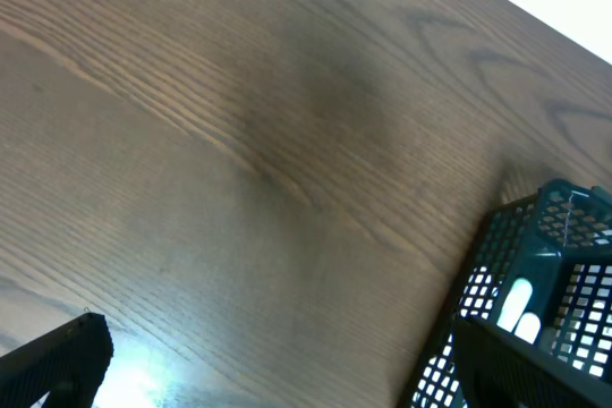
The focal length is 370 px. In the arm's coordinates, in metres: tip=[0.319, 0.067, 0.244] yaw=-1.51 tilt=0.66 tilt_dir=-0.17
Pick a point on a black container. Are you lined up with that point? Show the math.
Black container: at (554, 239)
Spot straight below the gripper: (226, 288)
Error right in the image ≈ 0.342 m
Error up in the image ≈ 0.051 m
Image right, in the arm's axes = (cos(yaw), sin(yaw)) = (cos(-1.51), sin(-1.51)) = (0.061, -0.998)
Image up, in the arm's axes = (-sin(yaw), cos(yaw)) = (0.998, 0.061)
Move = error right × image right + error up × image up = 0.342 × (0.061, -0.998) + 0.051 × (0.998, 0.061) = (0.072, -0.338) m
Target = tip + move = (0.319, 0.067) + (0.072, -0.338) = (0.391, -0.271) m
Distance to move = √(0.072² + (-0.338)²) = 0.346 m
Lined up (within 0.02 m)? 0.346 ≥ 0.02, so no
